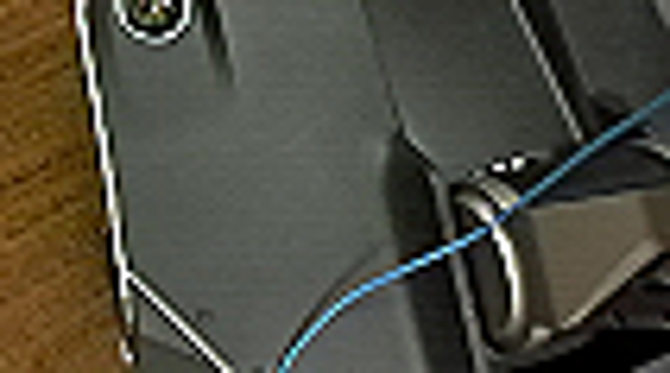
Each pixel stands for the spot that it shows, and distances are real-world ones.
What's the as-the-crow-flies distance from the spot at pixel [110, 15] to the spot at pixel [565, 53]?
Around 16 inches.
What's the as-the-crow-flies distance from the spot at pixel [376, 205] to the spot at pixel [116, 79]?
Around 8 inches.
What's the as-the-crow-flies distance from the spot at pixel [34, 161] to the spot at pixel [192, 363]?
Around 16 inches.
